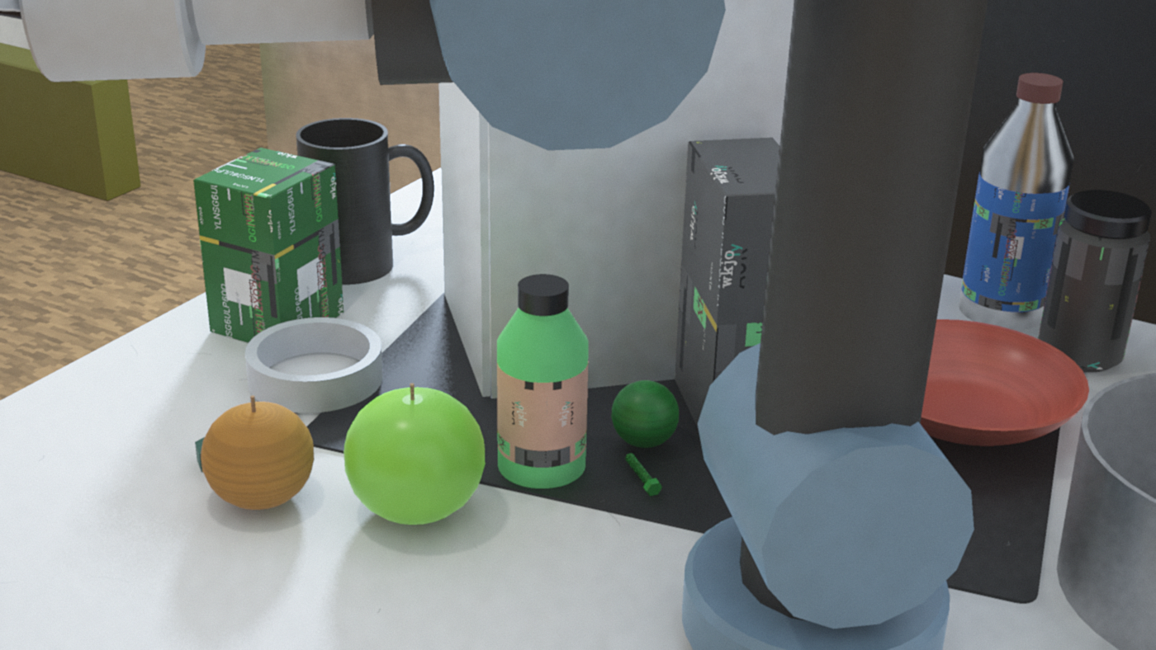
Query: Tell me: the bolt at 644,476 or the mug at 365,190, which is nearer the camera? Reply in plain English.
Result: The bolt is nearer the lens.
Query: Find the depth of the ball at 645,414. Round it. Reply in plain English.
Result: 91 cm.
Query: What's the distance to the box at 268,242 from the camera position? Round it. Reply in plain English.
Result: Roughly 100 cm.
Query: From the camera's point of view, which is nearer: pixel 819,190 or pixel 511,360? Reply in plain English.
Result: Going with pixel 819,190.
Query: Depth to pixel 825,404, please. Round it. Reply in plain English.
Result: It's 67 cm away.
